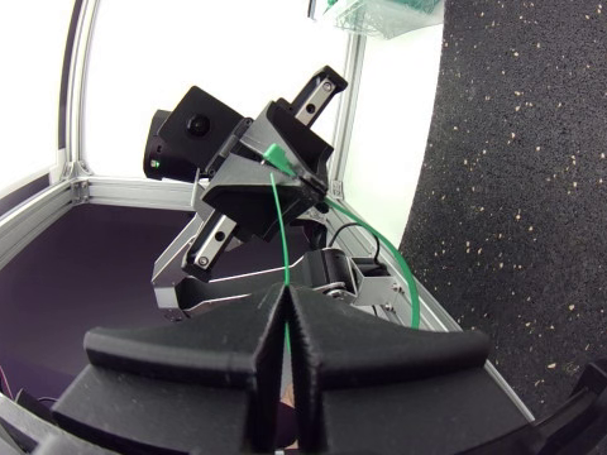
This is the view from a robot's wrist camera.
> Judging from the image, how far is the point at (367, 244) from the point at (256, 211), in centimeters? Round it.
42 centimeters
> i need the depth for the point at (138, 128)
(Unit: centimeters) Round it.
65 centimeters
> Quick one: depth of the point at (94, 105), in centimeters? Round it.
58 centimeters
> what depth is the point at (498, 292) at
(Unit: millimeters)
266 millimeters
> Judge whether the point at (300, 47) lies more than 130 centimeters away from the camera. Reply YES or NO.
NO
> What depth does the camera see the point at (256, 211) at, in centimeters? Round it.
16 centimeters
